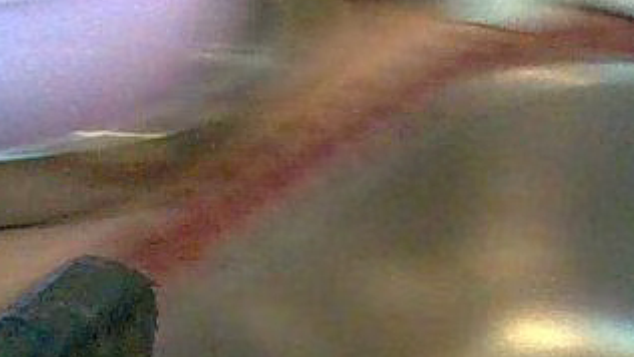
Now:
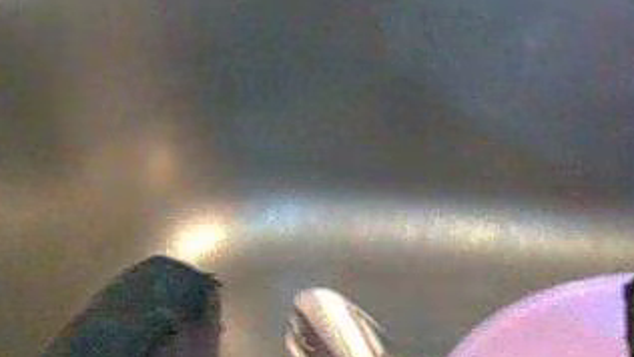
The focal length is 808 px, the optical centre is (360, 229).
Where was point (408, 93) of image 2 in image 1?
out of view
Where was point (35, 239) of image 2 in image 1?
[414, 308]
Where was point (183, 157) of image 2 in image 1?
[537, 264]
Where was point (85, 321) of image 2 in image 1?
on the gripper
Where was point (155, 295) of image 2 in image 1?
on the gripper
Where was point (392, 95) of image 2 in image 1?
out of view
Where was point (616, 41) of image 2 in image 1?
out of view
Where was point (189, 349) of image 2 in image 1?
on the gripper
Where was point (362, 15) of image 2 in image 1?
out of view
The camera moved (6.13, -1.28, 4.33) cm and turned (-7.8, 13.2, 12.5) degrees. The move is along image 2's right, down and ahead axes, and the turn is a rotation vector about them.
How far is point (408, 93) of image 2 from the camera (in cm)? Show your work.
In image 1: out of view, so can't triangulate
Depth by eye ≈ 30.2 cm
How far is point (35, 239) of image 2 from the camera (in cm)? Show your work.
In image 1: (414, 308)
Lens distortion: small
With the camera's turn undone = (414, 308) rotated by (7.8, -13.2, -12.5) degrees = (232, 205)
Parallax in x = 232 − 35 = 197 px
Pixels from centre = 232 − 360 = -128 px
Depth = (focal length × move right − pixels from centre × move ahead) / parallax = (808 × 6.13 − (-128) × 4.33) / 197 = (4953.04 − (-554.24)) / 197 = 5507.28 / 197 = 28.0 cm
